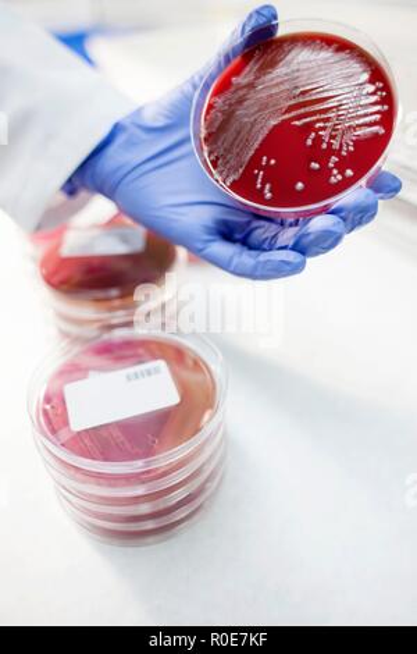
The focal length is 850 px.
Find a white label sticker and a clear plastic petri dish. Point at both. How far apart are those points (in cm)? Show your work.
White label sticker: at (120, 395), depth ≈ 38.9 cm
Clear plastic petri dish: at (131, 423), depth ≈ 37.9 cm
Gap in the image plane ≈ 1.3 cm
Depth gap = 38.9 - 37.9 = 1.0 cm
Total distance = √(gap in the image plane² + depth gap²) = √(1.3² + 1.0²) = 1.6 cm
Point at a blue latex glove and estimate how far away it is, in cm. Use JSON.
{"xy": [198, 203], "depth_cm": 43.4}
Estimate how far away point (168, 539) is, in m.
0.375
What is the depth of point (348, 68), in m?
0.402
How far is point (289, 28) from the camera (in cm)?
41.1
